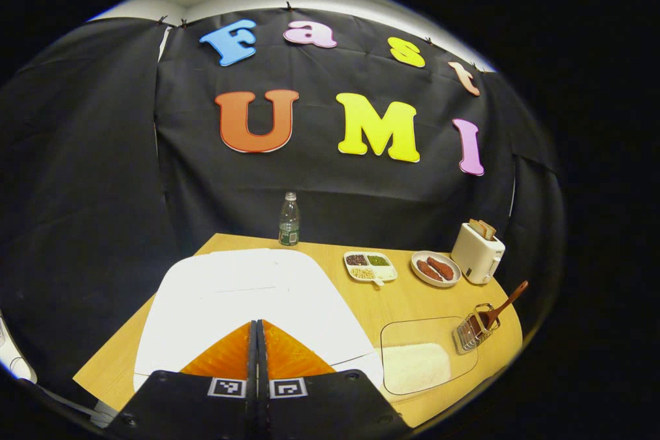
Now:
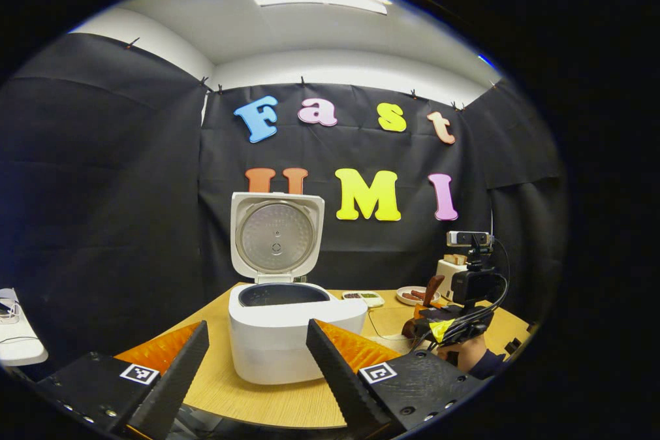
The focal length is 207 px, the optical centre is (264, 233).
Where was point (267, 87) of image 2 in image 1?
[243, 13]
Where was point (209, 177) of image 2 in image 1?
[169, 110]
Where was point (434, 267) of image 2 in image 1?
[456, 230]
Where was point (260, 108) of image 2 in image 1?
[233, 32]
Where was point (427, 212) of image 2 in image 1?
[450, 159]
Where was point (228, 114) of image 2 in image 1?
[193, 43]
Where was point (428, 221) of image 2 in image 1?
[451, 170]
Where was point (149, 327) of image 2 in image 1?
[125, 299]
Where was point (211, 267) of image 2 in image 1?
[183, 216]
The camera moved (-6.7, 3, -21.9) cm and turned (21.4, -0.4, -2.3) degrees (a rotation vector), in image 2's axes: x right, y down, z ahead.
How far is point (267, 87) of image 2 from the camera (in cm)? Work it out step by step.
Same point in image 1: (243, 13)
Lens distortion: too large to triangulate
Depth ≈ 99.2 cm
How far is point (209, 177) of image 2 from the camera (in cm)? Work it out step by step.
Same point in image 1: (169, 110)
Lens distortion: too large to triangulate
Depth ≈ 99.7 cm
